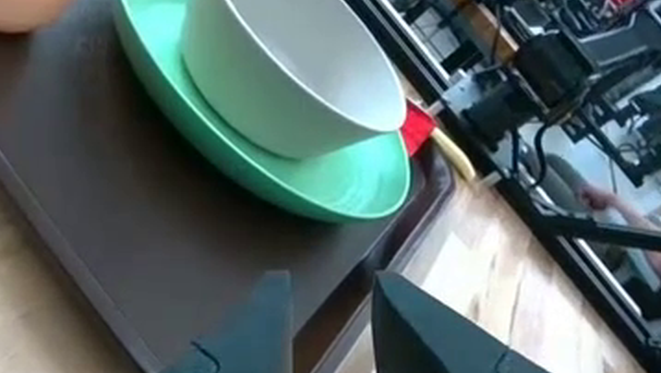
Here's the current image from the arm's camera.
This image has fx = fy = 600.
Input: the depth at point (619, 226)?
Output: Depth: 73.3 centimetres.
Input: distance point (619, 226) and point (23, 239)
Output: Close to 68.3 centimetres.
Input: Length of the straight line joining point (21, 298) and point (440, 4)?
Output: roughly 178.0 centimetres
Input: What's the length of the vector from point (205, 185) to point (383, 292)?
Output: About 25.3 centimetres.
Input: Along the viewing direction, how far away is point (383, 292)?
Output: Approximately 9.7 centimetres.
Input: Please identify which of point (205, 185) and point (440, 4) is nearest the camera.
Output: Point (205, 185), it seems.
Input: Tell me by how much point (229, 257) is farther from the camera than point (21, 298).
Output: Estimated 9.7 centimetres.
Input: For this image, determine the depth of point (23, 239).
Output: 23.4 centimetres from the camera.
